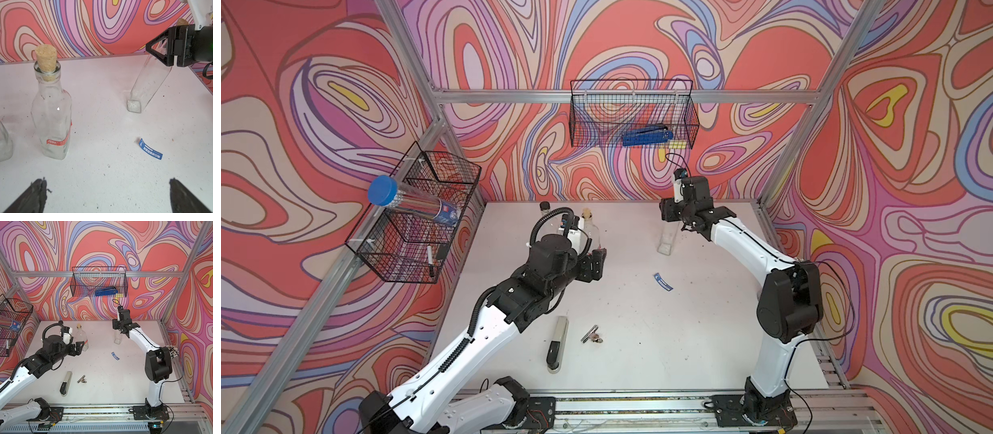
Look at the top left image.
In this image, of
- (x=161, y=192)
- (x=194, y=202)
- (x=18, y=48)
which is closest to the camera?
(x=194, y=202)

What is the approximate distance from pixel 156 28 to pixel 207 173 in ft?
1.841

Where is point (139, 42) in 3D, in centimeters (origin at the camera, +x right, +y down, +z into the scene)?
(15.0, -27.8, 68.3)

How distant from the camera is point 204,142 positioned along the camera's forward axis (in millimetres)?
495

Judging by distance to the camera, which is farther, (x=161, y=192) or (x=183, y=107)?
(x=183, y=107)

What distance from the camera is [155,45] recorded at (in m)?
0.402

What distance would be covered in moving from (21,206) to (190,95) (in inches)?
26.36

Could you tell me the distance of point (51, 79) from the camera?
6.89 inches

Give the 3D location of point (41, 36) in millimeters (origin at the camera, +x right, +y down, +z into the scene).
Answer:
(-223, -223, 499)

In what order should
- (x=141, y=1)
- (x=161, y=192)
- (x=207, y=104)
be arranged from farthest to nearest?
(x=207, y=104) > (x=141, y=1) > (x=161, y=192)

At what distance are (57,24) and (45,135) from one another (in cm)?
38.5

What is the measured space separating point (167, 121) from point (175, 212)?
1.490ft

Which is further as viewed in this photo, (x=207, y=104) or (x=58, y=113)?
(x=207, y=104)

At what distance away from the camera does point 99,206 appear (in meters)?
0.336

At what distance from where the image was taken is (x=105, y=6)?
1.676 feet

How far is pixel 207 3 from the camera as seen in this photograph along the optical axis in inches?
10.26

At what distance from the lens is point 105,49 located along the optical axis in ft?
2.110

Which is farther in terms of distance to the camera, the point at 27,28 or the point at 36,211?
the point at 27,28

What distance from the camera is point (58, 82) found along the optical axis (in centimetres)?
18.9

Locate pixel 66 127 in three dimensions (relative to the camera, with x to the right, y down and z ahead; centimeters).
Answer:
(-7.1, 3.4, 26.1)

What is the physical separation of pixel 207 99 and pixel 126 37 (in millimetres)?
416

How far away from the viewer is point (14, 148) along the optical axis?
36.0 centimetres

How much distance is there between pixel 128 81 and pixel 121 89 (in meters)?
0.057
